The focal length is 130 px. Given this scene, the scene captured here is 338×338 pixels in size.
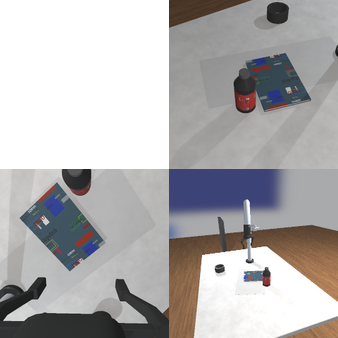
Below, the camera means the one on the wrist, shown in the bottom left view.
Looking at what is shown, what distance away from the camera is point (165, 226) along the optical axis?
0.418m

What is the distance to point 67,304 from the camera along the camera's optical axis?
0.511 m

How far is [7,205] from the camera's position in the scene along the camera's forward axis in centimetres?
41.9

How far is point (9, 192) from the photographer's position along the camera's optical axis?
40.8cm

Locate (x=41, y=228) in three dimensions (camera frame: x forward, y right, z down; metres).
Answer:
(0.424, -0.133, -0.078)

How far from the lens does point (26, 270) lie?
0.476 meters

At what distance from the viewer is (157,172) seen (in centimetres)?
37.7

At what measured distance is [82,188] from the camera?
0.309 m

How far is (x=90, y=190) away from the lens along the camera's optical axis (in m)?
0.397

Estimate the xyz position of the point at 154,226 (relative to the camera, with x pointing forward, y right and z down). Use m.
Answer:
(0.418, 0.225, -0.088)

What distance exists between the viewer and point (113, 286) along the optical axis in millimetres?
484
